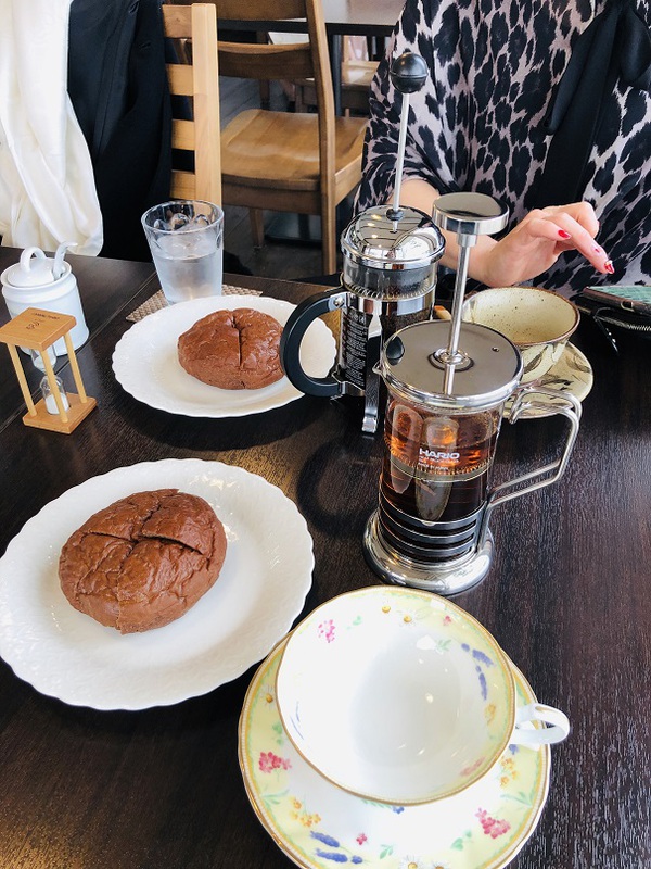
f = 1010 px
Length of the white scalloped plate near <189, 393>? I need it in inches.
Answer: Estimated 6.5 in.
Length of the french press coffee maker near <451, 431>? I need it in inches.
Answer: Estimated 8.2 in.
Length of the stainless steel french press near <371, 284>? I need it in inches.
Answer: Estimated 8.4 in.
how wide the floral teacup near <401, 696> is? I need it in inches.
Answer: My estimate is 4.0 in.
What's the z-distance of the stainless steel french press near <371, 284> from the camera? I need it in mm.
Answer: Depth: 626 mm.
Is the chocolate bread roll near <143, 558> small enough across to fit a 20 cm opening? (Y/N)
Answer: Y.
